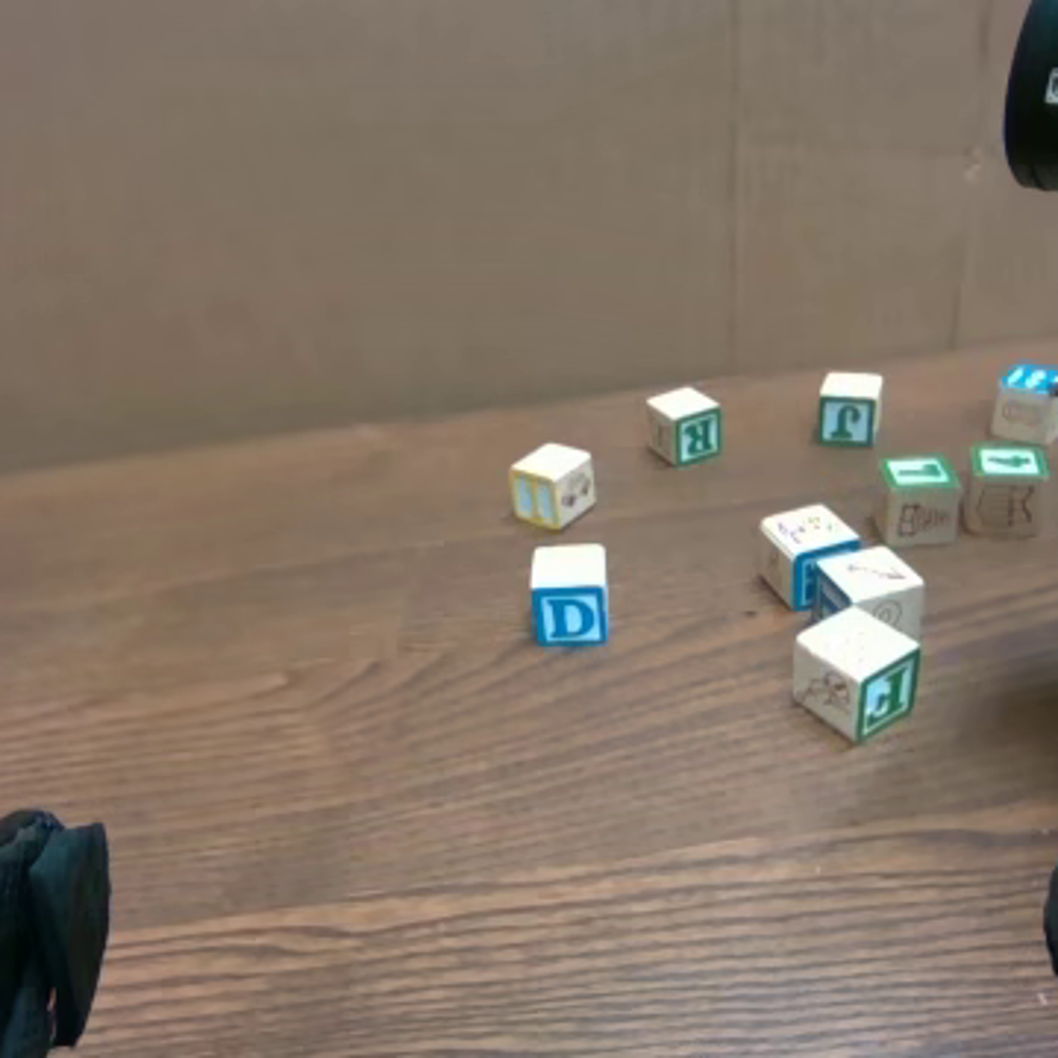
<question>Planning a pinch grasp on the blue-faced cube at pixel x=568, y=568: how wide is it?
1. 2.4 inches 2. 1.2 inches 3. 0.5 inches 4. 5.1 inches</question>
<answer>2. 1.2 inches</answer>
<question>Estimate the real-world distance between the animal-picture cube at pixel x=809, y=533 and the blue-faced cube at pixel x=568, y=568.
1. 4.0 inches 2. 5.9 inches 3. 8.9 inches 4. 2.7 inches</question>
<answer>1. 4.0 inches</answer>
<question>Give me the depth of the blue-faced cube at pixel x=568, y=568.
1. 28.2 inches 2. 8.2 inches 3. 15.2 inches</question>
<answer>3. 15.2 inches</answer>
